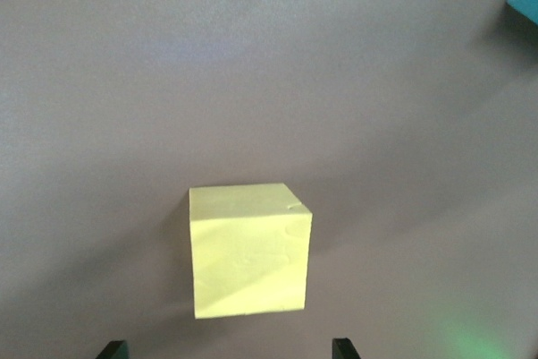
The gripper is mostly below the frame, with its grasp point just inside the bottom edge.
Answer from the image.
Along the gripper's forward direction, how far do the fingertips have left to the yellow foam cube? Measure in mm. No need to be exact.
=> 18 mm
How far to the left or right of where the gripper is pointing is the yellow foam cube? Measure in mm. No need to be exact.
=> 9 mm right
